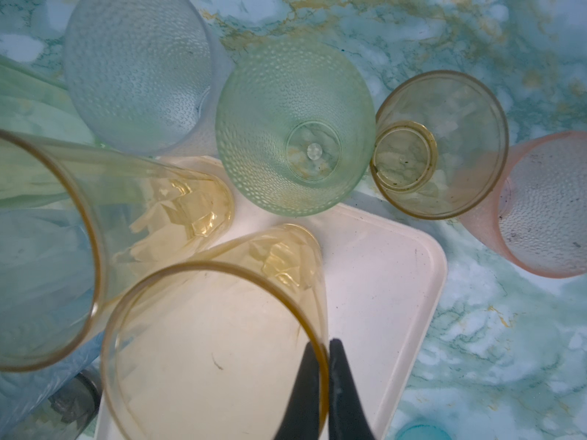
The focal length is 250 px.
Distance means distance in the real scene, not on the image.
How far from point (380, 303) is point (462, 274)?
76mm

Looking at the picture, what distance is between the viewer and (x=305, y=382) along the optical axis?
71 millimetres

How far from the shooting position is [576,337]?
0.204m

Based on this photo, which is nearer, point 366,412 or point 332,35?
point 332,35

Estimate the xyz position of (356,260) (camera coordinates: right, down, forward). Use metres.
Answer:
(0.058, 0.034, 0.222)

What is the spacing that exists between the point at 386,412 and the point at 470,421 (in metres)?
0.081

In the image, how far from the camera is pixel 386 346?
8.99 inches

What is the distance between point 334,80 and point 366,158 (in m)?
0.038

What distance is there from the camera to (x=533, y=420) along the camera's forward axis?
219 mm

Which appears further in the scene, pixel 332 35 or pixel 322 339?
pixel 332 35

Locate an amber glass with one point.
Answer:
(214, 343)

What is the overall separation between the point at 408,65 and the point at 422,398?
28.3 centimetres

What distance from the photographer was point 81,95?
13.3cm

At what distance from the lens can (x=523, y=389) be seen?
0.216 metres

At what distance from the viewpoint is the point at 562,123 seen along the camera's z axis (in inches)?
7.22

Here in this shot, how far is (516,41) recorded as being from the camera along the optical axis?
0.592ft

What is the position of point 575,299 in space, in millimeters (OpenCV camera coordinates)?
(250, 66, 200)
